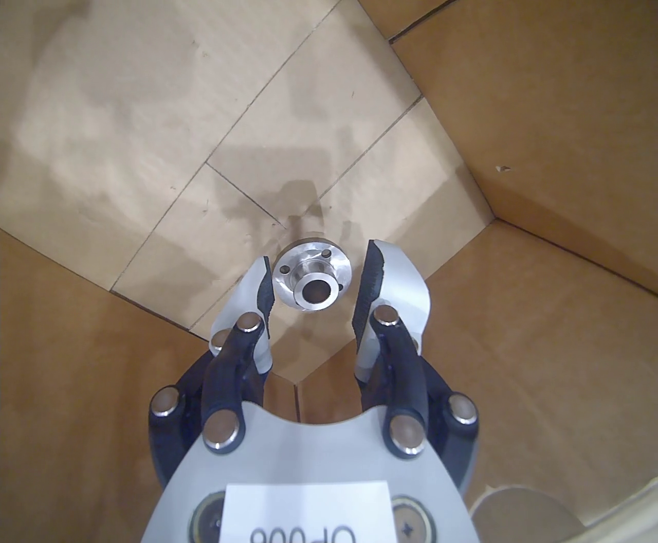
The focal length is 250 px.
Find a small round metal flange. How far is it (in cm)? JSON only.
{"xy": [311, 274], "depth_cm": 14.9}
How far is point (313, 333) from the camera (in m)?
0.200
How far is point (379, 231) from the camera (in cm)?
16.6
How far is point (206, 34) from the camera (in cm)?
10.5
